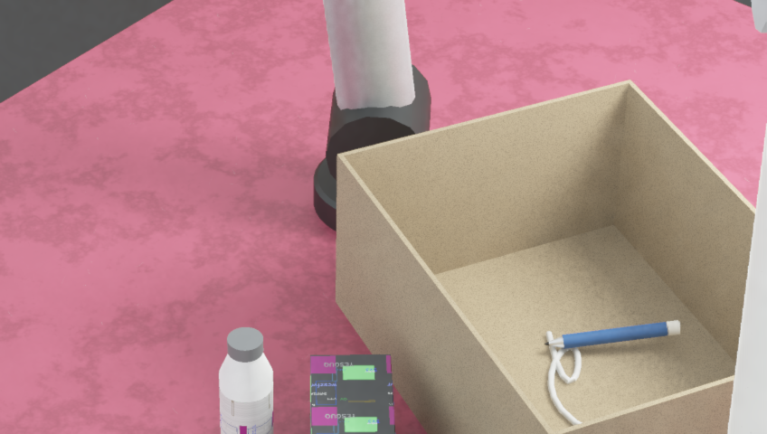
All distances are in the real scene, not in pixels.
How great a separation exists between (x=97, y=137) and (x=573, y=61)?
0.522 m

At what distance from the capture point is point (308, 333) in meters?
2.082

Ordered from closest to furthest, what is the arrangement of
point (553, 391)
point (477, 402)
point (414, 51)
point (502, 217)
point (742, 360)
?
point (742, 360)
point (477, 402)
point (553, 391)
point (502, 217)
point (414, 51)

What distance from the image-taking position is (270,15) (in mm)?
2509

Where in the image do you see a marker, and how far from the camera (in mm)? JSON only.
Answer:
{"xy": [617, 334], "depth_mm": 2052}

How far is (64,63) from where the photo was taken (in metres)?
3.545

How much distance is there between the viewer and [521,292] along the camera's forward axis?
213.0 cm

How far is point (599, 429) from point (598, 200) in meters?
0.475

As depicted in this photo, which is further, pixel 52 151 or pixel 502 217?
pixel 52 151

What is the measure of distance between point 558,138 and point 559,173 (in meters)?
0.041

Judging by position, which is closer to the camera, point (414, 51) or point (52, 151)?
point (52, 151)

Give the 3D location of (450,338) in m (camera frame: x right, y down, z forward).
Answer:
(0.056, 0.100, 1.871)

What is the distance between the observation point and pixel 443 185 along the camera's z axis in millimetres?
2087

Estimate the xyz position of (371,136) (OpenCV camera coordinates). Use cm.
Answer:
(-1.1, -7.5, 212.5)

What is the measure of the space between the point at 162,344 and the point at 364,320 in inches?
7.29

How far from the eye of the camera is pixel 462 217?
2.121 meters

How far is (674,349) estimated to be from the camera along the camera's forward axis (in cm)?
207.0

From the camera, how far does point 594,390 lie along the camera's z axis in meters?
2.023
